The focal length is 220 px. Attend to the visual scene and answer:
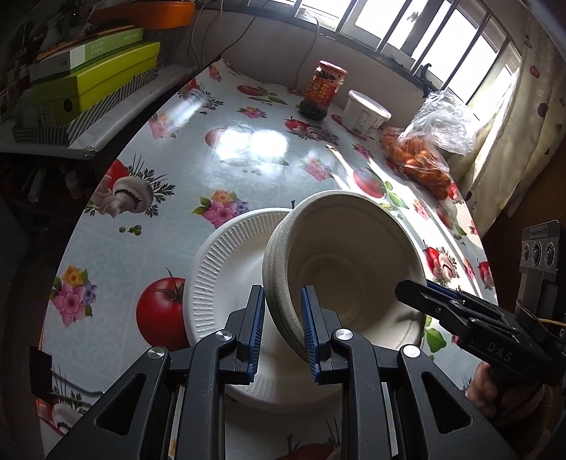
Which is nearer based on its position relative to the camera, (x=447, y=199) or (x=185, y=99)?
(x=185, y=99)

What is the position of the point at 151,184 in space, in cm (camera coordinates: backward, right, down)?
(-22.0, -15.1, -5.3)

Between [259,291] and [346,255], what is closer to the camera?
[259,291]

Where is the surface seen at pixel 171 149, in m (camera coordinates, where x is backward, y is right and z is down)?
(-0.261, -0.150, -0.110)

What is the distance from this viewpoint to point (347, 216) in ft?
0.574

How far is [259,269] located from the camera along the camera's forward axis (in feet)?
0.617

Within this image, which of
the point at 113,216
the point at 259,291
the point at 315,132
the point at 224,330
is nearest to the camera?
the point at 224,330

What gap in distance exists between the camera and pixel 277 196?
27.2 cm

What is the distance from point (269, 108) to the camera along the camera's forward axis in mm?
422

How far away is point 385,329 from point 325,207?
0.354 feet

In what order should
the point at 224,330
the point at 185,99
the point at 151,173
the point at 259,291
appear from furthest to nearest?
the point at 185,99, the point at 151,173, the point at 259,291, the point at 224,330

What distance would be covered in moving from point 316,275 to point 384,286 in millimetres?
62

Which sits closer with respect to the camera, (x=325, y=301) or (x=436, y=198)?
(x=325, y=301)

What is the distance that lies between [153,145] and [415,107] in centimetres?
78.3

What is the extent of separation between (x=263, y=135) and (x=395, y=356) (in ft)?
1.160

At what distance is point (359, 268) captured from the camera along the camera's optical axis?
7.44 inches

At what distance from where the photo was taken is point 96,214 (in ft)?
0.558

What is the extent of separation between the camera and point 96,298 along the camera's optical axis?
0.136 meters

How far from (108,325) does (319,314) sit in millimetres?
169

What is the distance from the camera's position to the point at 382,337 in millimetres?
146

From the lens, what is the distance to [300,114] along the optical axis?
1.494 ft

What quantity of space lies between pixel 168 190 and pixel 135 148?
0.084 meters

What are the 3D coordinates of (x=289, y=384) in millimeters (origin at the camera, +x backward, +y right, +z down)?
(-137, 5, 114)
